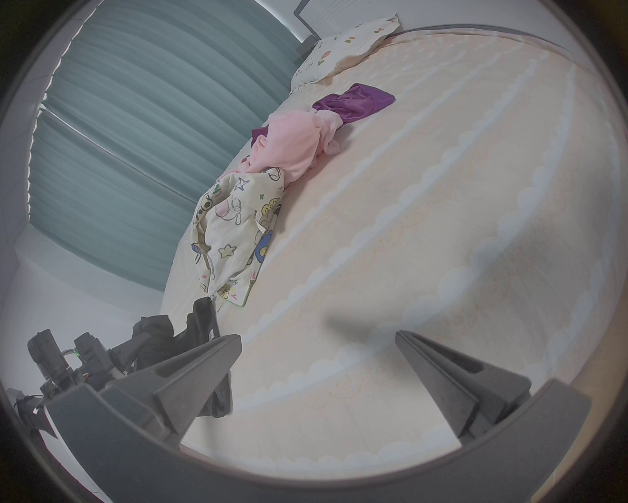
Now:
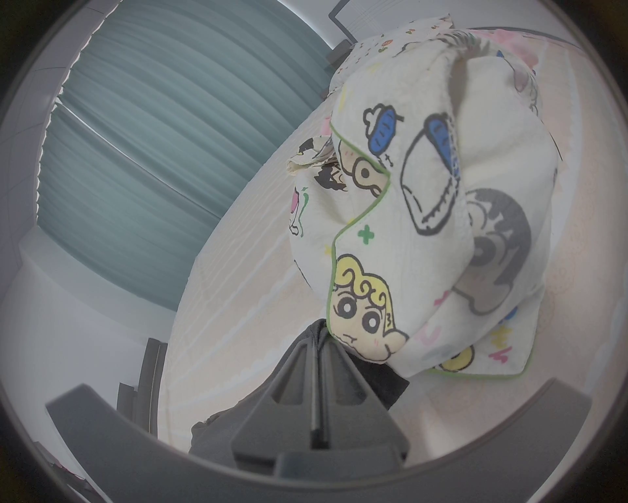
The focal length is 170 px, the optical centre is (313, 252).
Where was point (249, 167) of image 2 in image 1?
[222, 157]
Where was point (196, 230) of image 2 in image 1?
[178, 216]
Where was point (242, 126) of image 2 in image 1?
[214, 122]
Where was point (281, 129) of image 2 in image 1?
[250, 121]
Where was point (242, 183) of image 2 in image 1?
[217, 171]
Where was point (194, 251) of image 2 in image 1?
[179, 236]
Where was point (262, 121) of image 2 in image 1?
[232, 116]
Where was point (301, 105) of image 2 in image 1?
[268, 100]
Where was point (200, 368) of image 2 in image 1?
[180, 318]
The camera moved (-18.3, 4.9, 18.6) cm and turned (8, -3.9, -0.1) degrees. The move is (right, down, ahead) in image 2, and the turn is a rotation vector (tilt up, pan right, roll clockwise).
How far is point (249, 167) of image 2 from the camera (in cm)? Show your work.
In image 1: (222, 157)
Lens distortion: too large to triangulate
Depth ≈ 123.9 cm
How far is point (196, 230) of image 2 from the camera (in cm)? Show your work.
In image 1: (178, 216)
Lens distortion: too large to triangulate
Depth ≈ 138.9 cm
